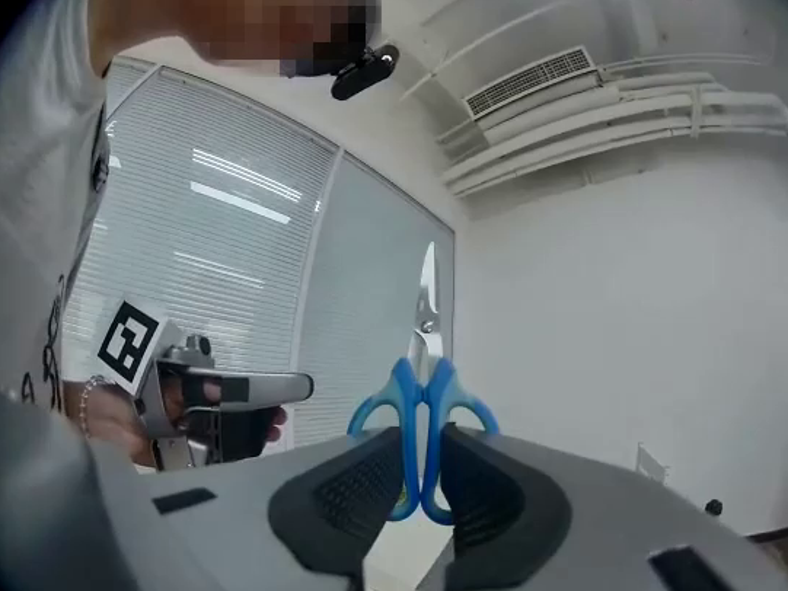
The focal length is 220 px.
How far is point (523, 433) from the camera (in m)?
1.327
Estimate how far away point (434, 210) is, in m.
1.518
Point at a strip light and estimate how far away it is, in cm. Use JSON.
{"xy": [262, 213], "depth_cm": 74.4}
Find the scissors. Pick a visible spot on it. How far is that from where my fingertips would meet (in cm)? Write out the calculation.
Where the fingertips would meet: pixel (405, 423), depth ≈ 10.7 cm
Scissors: pixel (405, 392), depth ≈ 10.4 cm
Forward = object depth − fingertip depth = 10.4 − 10.7 = -0.3 cm
Right of the fingertips ≈ 0.0 cm
Down from the fingertips ≈ -1.8 cm
Straight-line distance = √(forward² + right² + down²) = √((-0.3)² + 0.0² + (-1.8)²) = 1.8 cm
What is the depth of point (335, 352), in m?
0.944
